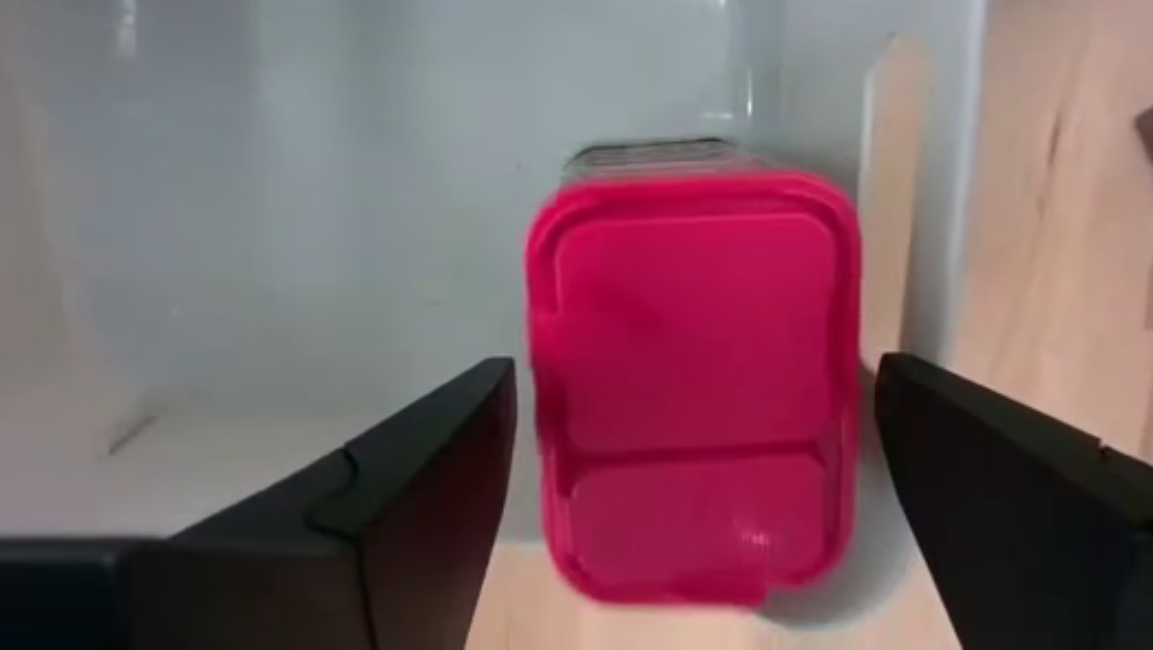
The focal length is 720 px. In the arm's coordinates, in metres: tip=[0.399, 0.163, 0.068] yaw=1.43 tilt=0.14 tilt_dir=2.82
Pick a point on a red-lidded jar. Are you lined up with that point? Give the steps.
Red-lidded jar: at (692, 374)
Where the gripper would land: (699, 383)
Gap right in the picture ≈ -0.002 m
Gap up in the picture ≈ 0.005 m
Picture right, in the arm's axes = (cos(yaw), sin(yaw)) = (cos(1.43), sin(1.43)) = (0.140, 0.990)
Picture up, in the arm's axes = (-sin(yaw), cos(yaw)) = (-0.990, 0.140)
Move = gap right · picture right + gap up · picture up = -0.002 · (0.140, 0.990) + 0.005 · (-0.990, 0.140) = (-0.005, -0.001) m
Goal = tip + move = (0.399, 0.163) + (-0.005, -0.001) = (0.394, 0.162) m
Distance to move = √((-0.005)² + (-0.001)²) = 0.005 m
Lined up (within 0.02 m)? 0.005 < 0.02, so yes
